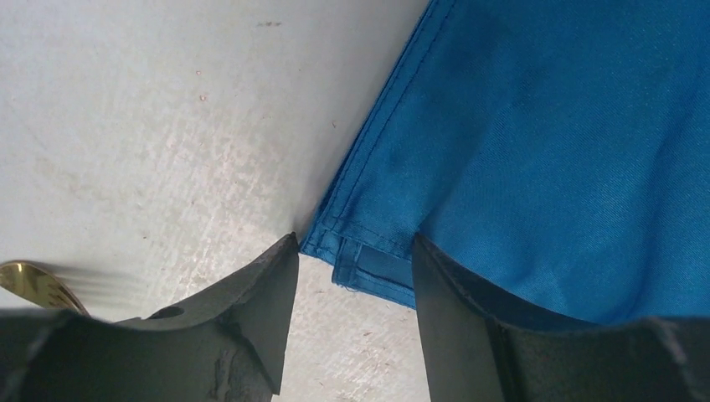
How far back from the lens is the spot at pixel x=288, y=104, in millimeters? Roughly is fine.
125

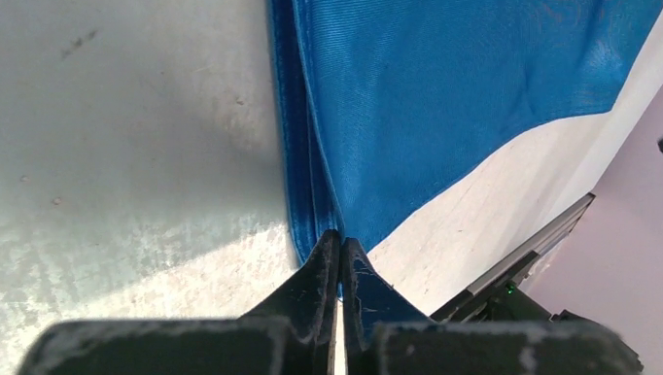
How far back from the lens is the spot at pixel x=218, y=186, in millimeters? Roughly is fine.
119

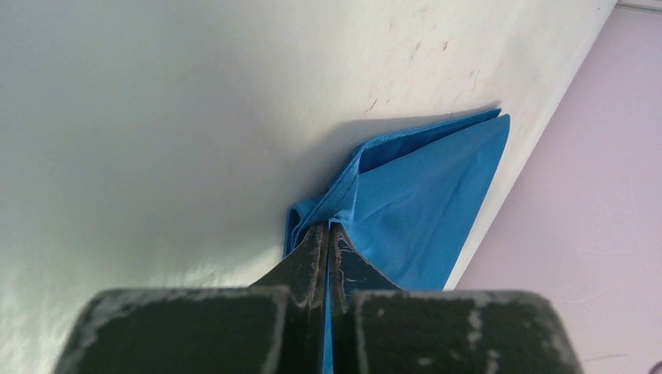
How far back from the lens is the spot at pixel x=352, y=87, in millimeters? Roughly is fine.
122

